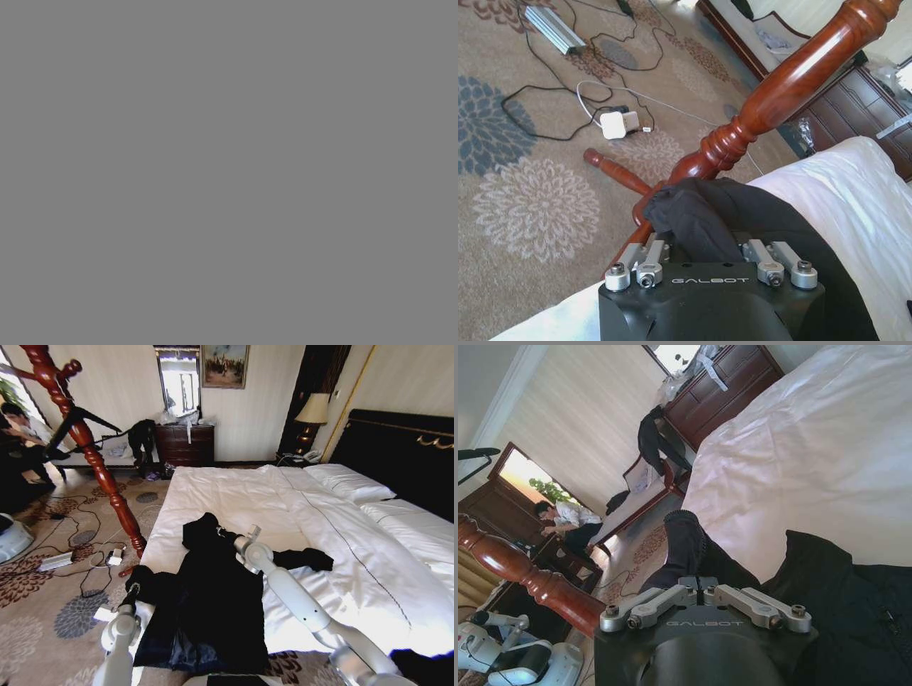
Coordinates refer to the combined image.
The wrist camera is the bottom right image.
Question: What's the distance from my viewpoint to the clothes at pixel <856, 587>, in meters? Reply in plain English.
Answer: Measured from the camera, the clothes at pixel <856, 587> is 0.30 m away.

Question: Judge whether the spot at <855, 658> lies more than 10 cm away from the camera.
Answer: yes

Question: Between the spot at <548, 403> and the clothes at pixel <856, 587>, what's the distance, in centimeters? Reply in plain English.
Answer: The distance separating the spot at <548, 403> and the clothes at pixel <856, 587> is roughly 417 cm.

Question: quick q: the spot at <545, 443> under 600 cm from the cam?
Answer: yes

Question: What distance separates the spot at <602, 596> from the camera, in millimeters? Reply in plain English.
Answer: The range from the camera to the spot at <602, 596> is 2981 mm.

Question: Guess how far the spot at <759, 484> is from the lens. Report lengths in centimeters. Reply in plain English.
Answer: Relative to the camera, the spot at <759, 484> sits at a depth of 71 cm.

